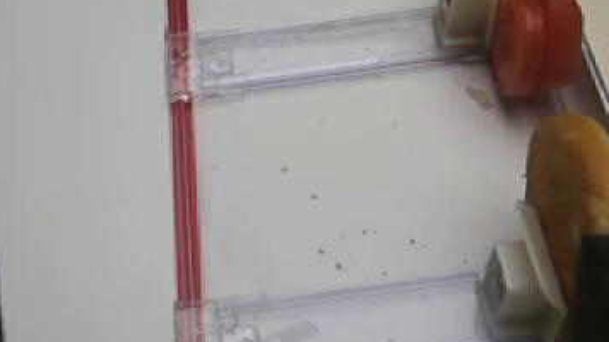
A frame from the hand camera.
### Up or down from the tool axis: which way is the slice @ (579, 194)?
down

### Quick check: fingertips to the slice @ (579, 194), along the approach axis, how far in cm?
13

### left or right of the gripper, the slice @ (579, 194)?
right

